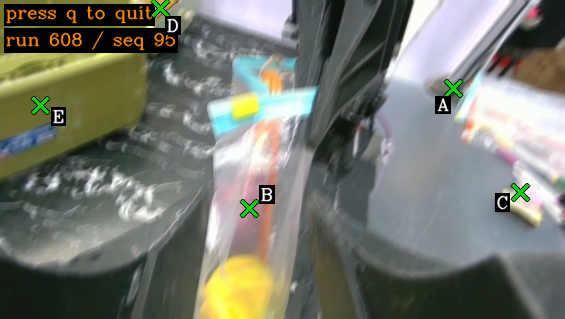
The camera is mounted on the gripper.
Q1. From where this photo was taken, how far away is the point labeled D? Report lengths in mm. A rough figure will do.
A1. 561 millimetres

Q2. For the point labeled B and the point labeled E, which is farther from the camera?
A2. the point labeled E

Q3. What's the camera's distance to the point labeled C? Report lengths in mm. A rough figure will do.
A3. 655 millimetres

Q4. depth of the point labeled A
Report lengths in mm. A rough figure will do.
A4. 803 millimetres

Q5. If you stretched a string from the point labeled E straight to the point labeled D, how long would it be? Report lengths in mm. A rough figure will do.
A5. 302 millimetres

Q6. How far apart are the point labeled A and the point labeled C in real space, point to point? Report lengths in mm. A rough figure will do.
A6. 280 millimetres

